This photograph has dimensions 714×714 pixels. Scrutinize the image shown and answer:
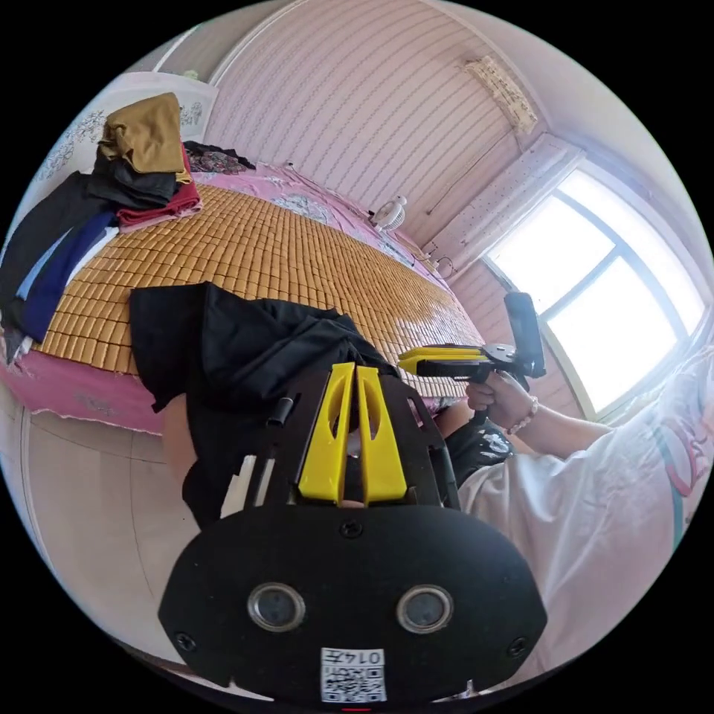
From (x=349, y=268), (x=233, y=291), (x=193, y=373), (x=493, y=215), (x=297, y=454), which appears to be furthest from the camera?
(x=493, y=215)

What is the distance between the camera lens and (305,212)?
0.82 metres

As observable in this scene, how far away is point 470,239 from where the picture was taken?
5.827 feet

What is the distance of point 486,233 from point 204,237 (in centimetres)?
228.7

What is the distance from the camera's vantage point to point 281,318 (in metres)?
0.36

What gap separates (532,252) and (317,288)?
7.484 feet

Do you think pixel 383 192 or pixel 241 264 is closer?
pixel 241 264

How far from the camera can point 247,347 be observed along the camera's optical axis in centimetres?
29.0

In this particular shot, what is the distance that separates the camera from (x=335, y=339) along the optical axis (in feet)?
1.27

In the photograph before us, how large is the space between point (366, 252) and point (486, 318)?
157.6 cm

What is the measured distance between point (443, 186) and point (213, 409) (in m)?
2.63

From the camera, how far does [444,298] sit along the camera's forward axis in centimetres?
127.7

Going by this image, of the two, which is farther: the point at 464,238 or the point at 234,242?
the point at 464,238

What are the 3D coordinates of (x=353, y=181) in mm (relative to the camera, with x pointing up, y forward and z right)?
(1668, 1487, -71)

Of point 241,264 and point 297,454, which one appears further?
point 241,264

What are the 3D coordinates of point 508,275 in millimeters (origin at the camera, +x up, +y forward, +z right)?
(909, 1735, 1522)

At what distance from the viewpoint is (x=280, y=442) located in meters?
0.07

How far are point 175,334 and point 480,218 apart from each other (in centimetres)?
255.3

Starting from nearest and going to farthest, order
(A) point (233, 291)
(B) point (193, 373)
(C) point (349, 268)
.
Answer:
(B) point (193, 373)
(A) point (233, 291)
(C) point (349, 268)

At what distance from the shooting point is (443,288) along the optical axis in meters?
1.44

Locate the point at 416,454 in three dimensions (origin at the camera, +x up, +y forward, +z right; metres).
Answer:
(-0.033, 0.072, 0.020)

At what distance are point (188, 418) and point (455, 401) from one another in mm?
705

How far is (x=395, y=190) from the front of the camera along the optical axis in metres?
1.64
